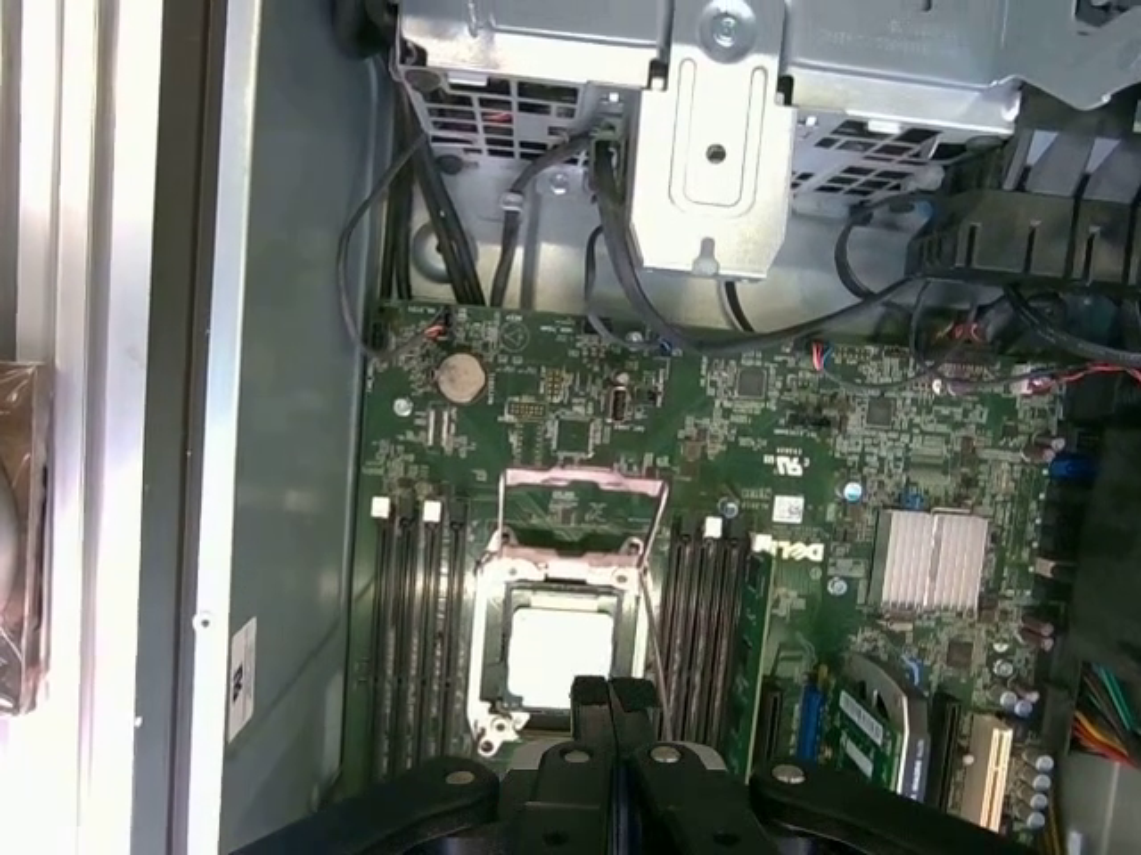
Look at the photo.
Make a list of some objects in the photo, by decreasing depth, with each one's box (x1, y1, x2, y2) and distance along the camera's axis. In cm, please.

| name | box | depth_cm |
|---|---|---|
| black RAM slot | [925, 691, 963, 810] | 31.9 |
| black RAM slot | [752, 677, 784, 770] | 31.5 |
| green motherboard | [346, 305, 1059, 787] | 31.0 |
| black RAM slot | [410, 522, 444, 764] | 30.9 |
| black RAM slot | [439, 502, 467, 753] | 30.8 |
| silver finned heatsink | [872, 509, 989, 615] | 30.7 |
| black RAM slot | [369, 518, 396, 780] | 30.5 |
| black cable | [399, 91, 485, 305] | 30.5 |
| black RAM slot | [387, 513, 419, 773] | 30.2 |
| black cable | [583, 226, 658, 353] | 29.7 |
| black cable | [834, 192, 936, 315] | 29.1 |
| black cable | [335, 134, 426, 363] | 27.2 |
| black cable | [490, 132, 592, 308] | 26.0 |
| black cable | [1004, 285, 1141, 369] | 24.7 |
| black cable | [592, 144, 916, 356] | 22.6 |

